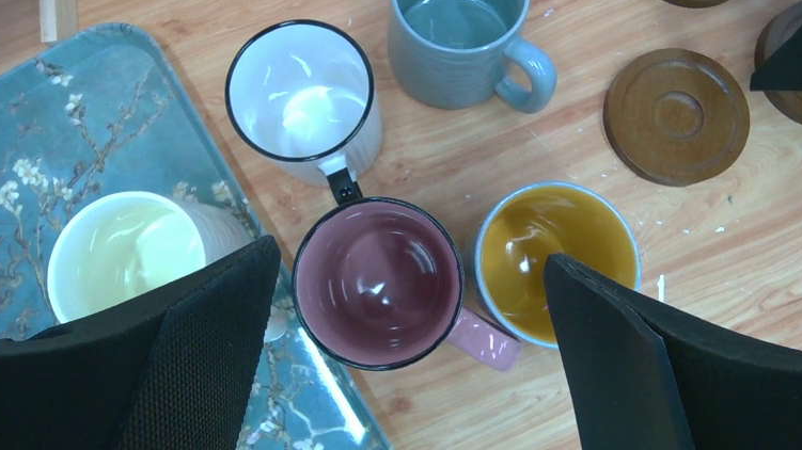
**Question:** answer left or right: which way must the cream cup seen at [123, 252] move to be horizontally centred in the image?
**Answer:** right

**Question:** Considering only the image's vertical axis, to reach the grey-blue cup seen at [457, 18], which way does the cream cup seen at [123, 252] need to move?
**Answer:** up

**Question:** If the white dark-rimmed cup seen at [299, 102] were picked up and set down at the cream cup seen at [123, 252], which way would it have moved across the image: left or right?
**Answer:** left

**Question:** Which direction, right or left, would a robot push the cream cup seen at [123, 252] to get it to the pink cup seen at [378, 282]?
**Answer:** right

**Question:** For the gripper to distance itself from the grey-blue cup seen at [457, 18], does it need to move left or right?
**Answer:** left

